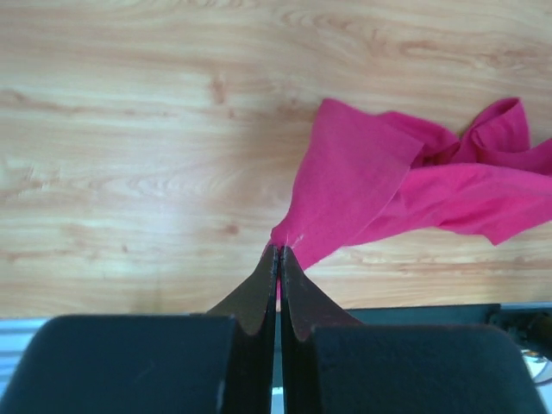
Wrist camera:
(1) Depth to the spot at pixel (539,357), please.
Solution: 57 centimeters
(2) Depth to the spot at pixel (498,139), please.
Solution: 45 centimeters
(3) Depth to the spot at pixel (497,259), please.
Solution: 52 centimeters
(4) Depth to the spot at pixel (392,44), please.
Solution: 42 centimeters
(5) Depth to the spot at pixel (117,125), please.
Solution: 38 centimeters
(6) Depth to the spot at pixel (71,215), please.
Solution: 39 centimeters
